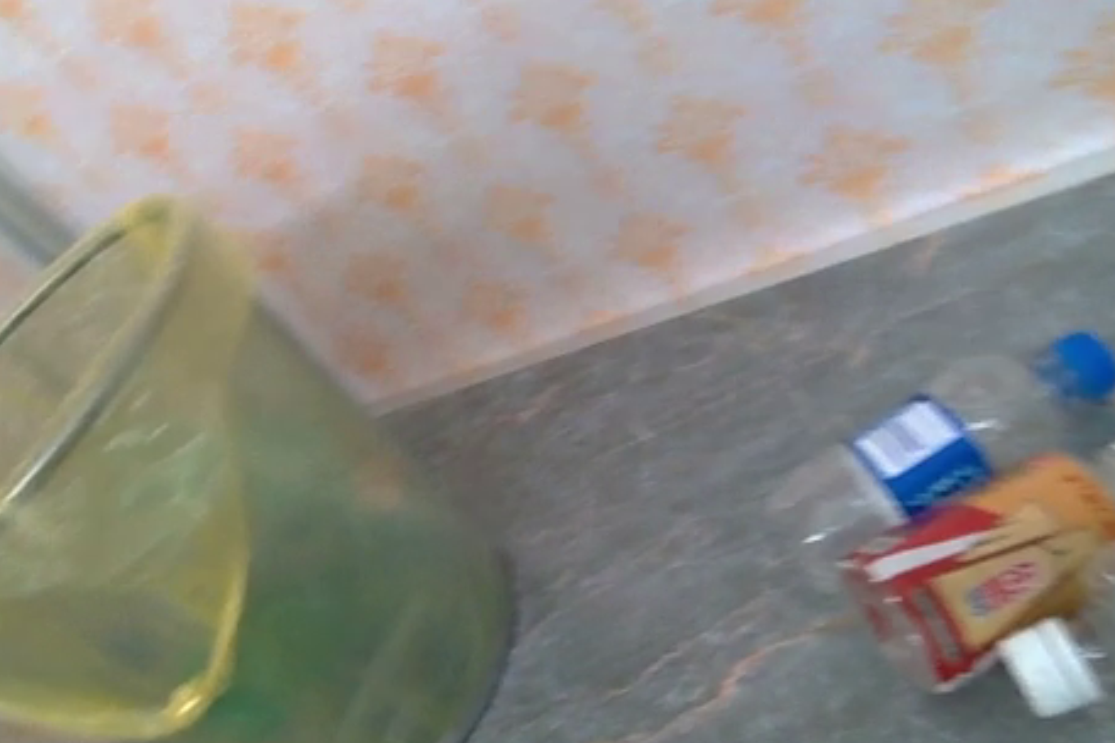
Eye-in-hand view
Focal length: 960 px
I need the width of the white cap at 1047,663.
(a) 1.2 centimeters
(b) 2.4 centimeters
(b)
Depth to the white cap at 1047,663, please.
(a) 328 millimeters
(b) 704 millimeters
(a)
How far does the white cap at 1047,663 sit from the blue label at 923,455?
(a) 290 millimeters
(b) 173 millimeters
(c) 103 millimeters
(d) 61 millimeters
(c)
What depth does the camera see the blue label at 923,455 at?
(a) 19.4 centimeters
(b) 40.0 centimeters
(b)
